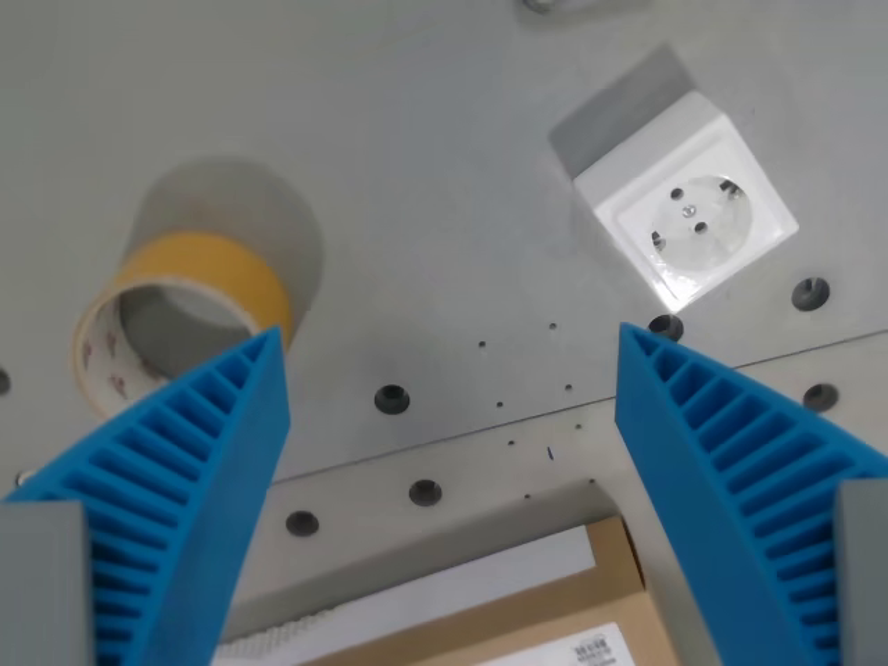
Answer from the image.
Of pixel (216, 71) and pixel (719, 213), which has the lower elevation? Pixel (216, 71) is lower.
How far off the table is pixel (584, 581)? It's 4.4 cm up.
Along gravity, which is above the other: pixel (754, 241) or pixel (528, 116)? Pixel (754, 241) is higher.
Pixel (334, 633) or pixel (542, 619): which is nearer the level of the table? Pixel (334, 633) is lower.
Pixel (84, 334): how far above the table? It's 4.8 cm up.
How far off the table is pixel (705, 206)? It's 3.4 cm up.
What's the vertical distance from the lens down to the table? The camera is at 37.0 cm.
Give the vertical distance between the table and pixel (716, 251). Its height is 4.5 cm.
